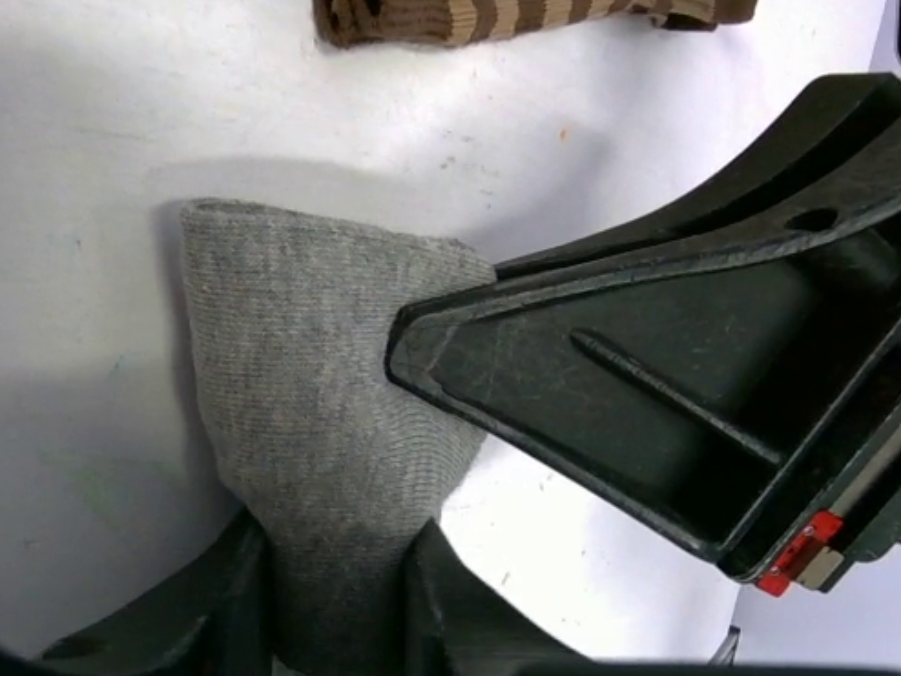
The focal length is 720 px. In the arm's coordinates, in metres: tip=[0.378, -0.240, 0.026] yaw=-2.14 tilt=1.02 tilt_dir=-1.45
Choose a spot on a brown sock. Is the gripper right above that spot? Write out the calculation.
Brown sock: at (349, 17)
Where the gripper would land: (287, 496)
Gap right in the picture ≈ 0.008 m
Gap up in the picture ≈ 0.095 m
Picture right, in the arm's axes = (cos(yaw), sin(yaw)) = (cos(-2.14), sin(-2.14)) = (-0.539, -0.842)
Picture up, in the arm's axes = (-sin(yaw), cos(yaw)) = (0.842, -0.539)
Move = gap right × picture right + gap up × picture up = 0.008 × (-0.539, -0.842) + 0.095 × (0.842, -0.539) = (0.076, -0.058) m
New position = tip + move = (0.378, -0.240) + (0.076, -0.058) = (0.454, -0.298) m
Length of the move = √(0.076² + (-0.058)²) = 0.096 m
Lined up (within 0.02 m)? 0.096 ≥ 0.02, so no
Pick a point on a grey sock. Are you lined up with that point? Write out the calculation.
Grey sock: at (341, 463)
Where the gripper would land: (287, 496)
Gap right in the picture ≈ -0.015 m (as if seen from straight overhead; perspective puts the point's pixel right of the landing spot)
Gap up in the picture ≈ 0.019 m
Picture right, in the arm's axes = (cos(yaw), sin(yaw)) = (cos(-2.14), sin(-2.14)) = (-0.539, -0.842)
Picture up, in the arm's axes = (-sin(yaw), cos(yaw)) = (0.842, -0.539)
Move = gap right × picture right + gap up × picture up = -0.015 × (-0.539, -0.842) + 0.019 × (0.842, -0.539) = (0.024, 0.002) m
New position = tip + move = (0.378, -0.240) + (0.024, 0.002) = (0.402, -0.238) m
Length of the move = √(0.024² + 0.002²) = 0.024 m
Lined up (within 0.02 m)? 0.024 ≥ 0.02, so no
